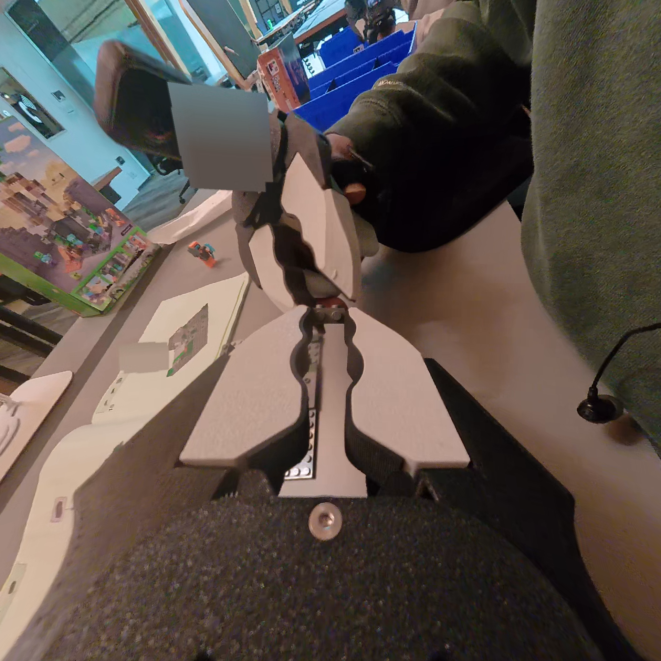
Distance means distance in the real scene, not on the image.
The spot at (184, 216) and the spot at (102, 237): distance? Answer: Approximately 6.0 inches.
Depth comparison between the spot at (182, 55) and the spot at (197, 259): which is farther? Answer: The spot at (182, 55).
Tell me how far into the scene the spot at (102, 237) sits, measured from the camera. Answer: Approximately 20.5 inches.
is the camera less than 5 inches away from the spot at (0, 557)
Write 1 for yes and 0 for no. Answer: 0
